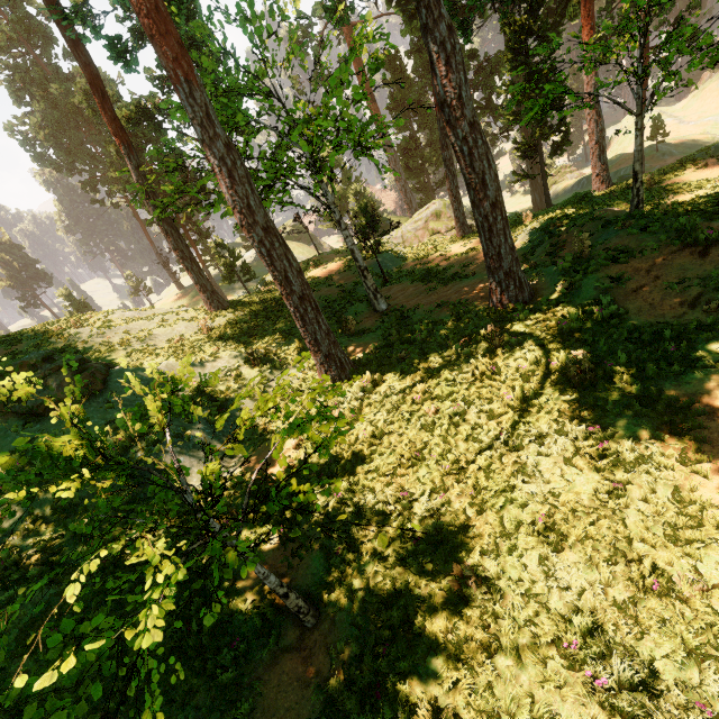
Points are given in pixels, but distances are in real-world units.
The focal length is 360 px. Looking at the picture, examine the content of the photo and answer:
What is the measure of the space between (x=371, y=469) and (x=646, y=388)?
19.6 ft

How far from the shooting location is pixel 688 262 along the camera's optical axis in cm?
942

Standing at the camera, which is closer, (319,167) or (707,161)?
(319,167)

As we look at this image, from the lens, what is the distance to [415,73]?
4197 centimetres

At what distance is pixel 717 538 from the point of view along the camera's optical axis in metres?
4.86

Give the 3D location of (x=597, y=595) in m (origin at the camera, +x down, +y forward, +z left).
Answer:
(3.19, 4.85, -3.20)

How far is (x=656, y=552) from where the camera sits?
5031mm

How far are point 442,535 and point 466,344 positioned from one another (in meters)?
6.00

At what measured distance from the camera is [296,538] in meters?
7.81

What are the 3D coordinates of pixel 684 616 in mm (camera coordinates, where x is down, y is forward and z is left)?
(3096, 4336, -3923)

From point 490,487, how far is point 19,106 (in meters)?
65.1

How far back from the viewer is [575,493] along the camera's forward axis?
6152 millimetres

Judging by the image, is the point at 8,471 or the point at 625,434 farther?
the point at 625,434

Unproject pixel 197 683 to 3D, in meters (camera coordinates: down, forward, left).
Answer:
(5.11, 5.66, 2.56)

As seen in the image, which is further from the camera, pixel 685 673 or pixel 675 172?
pixel 675 172

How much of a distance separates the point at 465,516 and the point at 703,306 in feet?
23.5

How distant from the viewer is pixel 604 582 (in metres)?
4.95

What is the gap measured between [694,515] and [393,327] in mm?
10443

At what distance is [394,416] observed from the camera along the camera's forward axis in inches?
381

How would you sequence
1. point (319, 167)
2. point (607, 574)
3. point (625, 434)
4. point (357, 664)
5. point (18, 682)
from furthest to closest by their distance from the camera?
1. point (319, 167)
2. point (625, 434)
3. point (357, 664)
4. point (607, 574)
5. point (18, 682)

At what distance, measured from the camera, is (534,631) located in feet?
15.9

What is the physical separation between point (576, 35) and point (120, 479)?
1706 centimetres

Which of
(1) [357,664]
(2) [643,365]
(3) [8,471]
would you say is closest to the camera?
(3) [8,471]
